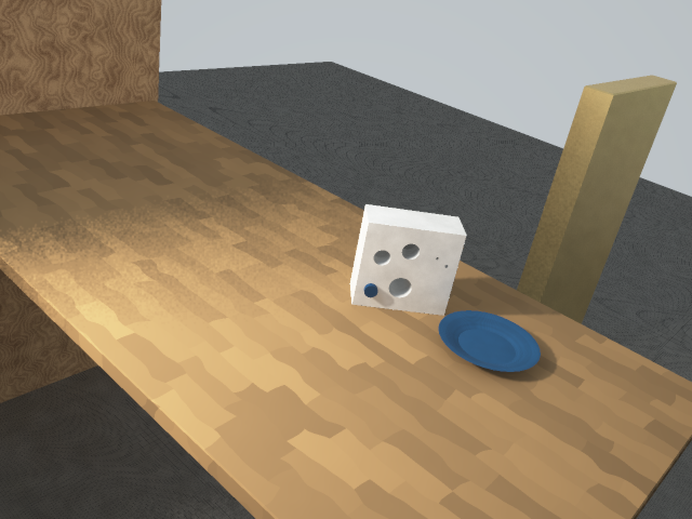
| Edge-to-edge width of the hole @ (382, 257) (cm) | 2.9 centimeters |
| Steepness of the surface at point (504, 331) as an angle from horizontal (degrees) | 21 deg |
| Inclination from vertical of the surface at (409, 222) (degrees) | 89 deg |
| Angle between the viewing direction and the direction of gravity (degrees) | 62 deg |
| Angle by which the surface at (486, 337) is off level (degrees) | 0 deg |
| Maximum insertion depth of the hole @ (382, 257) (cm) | 3.0 centimeters |
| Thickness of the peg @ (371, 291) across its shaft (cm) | 2.4 centimeters |
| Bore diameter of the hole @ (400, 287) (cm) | 4.0 centimeters |
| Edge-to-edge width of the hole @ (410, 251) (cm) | 3.0 centimeters |
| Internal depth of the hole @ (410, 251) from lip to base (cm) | 3.9 centimeters |
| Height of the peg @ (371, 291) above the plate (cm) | 0.8 centimeters |
